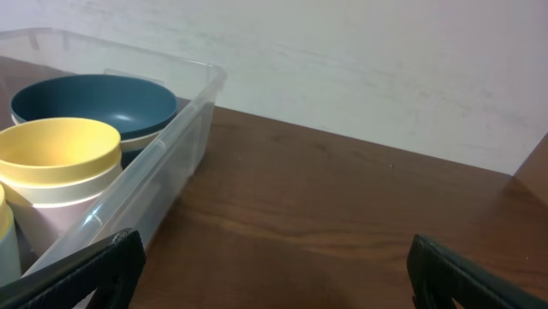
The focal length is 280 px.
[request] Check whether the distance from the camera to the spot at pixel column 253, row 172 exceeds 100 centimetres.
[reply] no
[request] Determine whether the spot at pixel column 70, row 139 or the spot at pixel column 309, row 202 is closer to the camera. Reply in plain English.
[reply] the spot at pixel column 70, row 139
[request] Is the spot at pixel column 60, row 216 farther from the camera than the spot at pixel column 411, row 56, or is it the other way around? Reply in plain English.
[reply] The spot at pixel column 411, row 56, by depth.
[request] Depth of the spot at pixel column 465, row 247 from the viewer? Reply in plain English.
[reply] Roughly 37 centimetres.
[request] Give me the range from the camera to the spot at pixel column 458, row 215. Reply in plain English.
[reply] The camera is 43 centimetres from the spot at pixel column 458, row 215.
